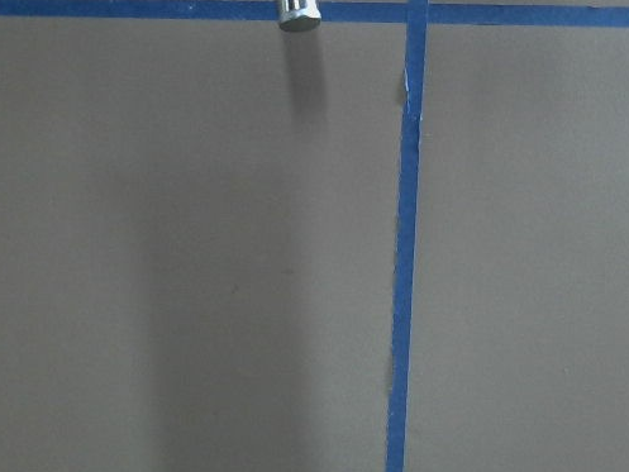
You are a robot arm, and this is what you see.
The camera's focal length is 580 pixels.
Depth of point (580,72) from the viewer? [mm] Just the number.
292

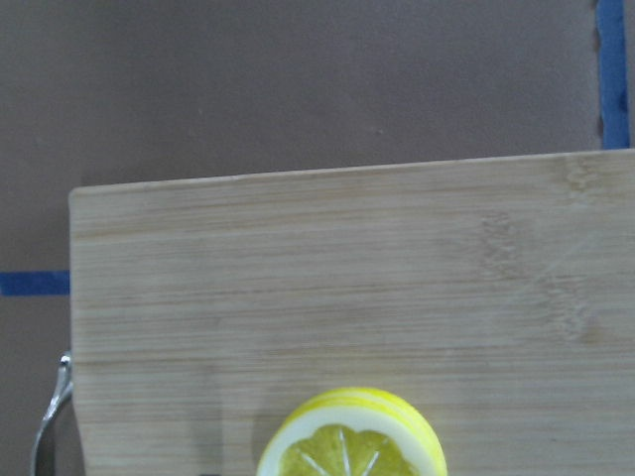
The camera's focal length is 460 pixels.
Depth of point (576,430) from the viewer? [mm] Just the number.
163

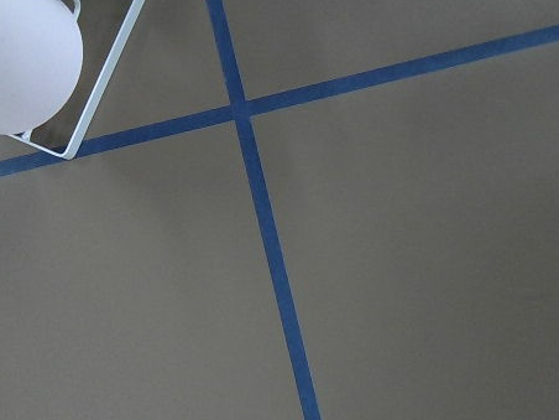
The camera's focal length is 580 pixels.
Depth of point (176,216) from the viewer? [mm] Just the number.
362

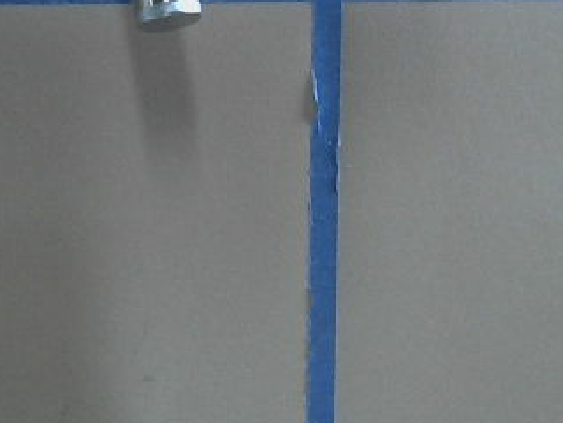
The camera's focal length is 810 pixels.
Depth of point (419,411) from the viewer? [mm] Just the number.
306

